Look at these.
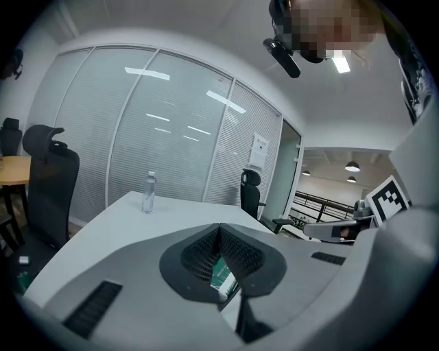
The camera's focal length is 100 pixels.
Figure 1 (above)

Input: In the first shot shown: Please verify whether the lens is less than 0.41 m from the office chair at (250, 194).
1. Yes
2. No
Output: 2
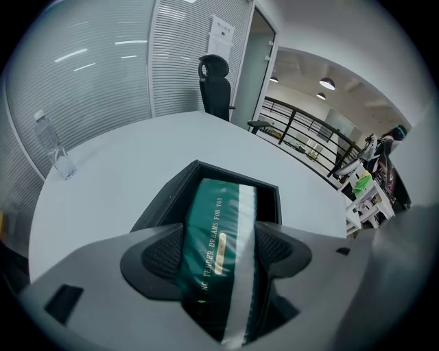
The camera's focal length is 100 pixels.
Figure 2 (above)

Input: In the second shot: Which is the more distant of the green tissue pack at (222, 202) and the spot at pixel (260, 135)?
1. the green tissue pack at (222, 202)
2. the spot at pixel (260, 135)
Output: 2
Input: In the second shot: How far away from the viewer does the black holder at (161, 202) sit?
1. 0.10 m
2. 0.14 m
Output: 1
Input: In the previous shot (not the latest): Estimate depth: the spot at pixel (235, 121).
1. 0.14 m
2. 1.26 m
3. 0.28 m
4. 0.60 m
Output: 2
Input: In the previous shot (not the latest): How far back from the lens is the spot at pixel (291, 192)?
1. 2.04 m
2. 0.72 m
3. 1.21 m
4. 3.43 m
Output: 1
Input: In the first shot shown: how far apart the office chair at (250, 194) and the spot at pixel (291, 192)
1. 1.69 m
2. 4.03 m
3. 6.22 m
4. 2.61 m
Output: 1
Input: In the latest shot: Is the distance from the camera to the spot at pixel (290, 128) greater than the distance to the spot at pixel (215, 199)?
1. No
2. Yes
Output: 2
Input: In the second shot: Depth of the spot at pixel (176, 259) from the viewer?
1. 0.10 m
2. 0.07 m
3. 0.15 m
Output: 2
